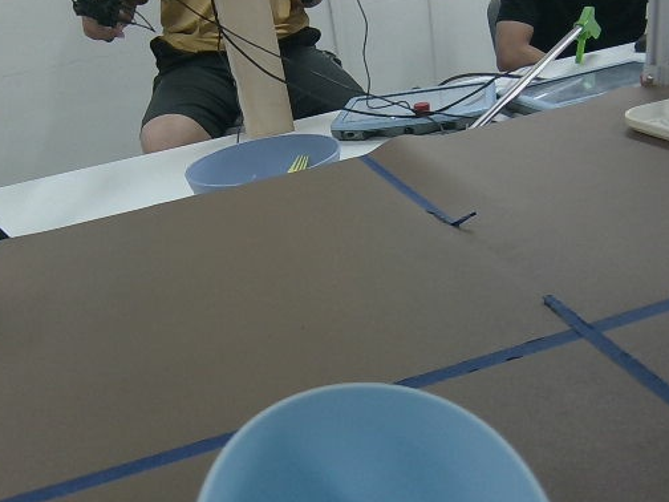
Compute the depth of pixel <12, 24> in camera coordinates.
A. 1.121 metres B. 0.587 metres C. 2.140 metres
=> C
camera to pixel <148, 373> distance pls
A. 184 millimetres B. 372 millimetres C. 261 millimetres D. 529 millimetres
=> B
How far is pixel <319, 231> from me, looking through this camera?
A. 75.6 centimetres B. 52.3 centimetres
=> B
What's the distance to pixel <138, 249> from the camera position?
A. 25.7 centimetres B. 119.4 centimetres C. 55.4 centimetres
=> C
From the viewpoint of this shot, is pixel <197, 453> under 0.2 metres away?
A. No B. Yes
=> A
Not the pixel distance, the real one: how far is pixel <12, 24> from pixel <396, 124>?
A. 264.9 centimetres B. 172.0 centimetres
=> B
